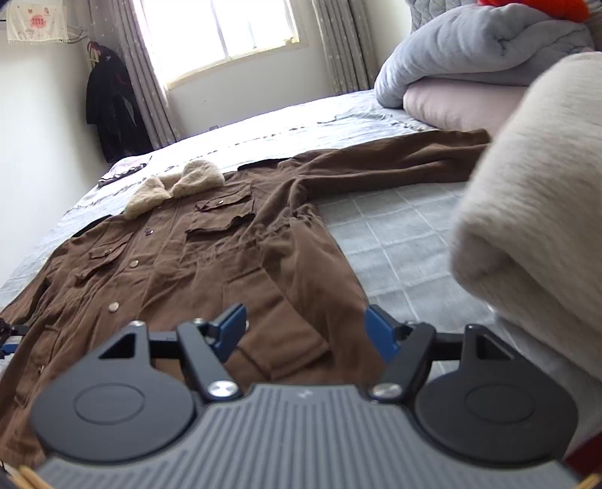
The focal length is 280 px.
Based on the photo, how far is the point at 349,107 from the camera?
42.30 inches

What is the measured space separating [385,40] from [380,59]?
0.249 metres

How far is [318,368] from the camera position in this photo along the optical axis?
0.625ft

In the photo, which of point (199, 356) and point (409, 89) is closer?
point (199, 356)

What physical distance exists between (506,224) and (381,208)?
28.4cm

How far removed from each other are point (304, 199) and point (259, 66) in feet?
7.582

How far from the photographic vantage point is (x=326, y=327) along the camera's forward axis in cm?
21.1

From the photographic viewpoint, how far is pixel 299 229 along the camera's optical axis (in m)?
0.317

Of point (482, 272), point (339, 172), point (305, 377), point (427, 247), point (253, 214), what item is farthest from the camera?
point (339, 172)

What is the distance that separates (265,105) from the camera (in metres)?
2.299

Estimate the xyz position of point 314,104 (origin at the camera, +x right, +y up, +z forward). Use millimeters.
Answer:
(56, 737, 1353)

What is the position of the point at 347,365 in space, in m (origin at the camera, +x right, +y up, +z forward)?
(0.031, -0.086, 0.182)

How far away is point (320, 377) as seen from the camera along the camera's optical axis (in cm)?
18.4

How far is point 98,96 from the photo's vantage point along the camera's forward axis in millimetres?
1651

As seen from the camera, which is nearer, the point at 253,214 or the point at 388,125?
the point at 253,214

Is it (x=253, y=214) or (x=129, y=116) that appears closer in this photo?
(x=253, y=214)

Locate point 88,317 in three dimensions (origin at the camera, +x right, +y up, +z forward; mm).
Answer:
(-287, -98, 280)

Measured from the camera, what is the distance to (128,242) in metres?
0.467

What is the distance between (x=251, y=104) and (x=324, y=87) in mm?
673

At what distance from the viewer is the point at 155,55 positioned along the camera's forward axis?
73.69 inches

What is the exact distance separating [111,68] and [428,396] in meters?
2.833

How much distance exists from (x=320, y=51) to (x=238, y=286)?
2.506 m

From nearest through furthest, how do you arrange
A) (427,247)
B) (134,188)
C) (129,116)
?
(427,247) < (134,188) < (129,116)
